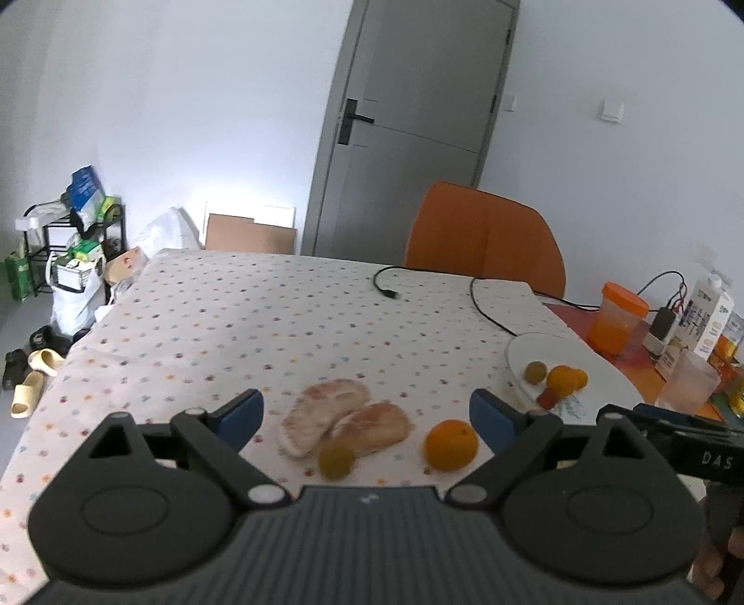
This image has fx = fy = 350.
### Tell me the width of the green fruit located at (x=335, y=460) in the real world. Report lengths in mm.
25

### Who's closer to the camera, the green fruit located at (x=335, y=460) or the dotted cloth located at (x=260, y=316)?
green fruit

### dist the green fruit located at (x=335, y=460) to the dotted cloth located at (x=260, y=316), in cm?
21.6

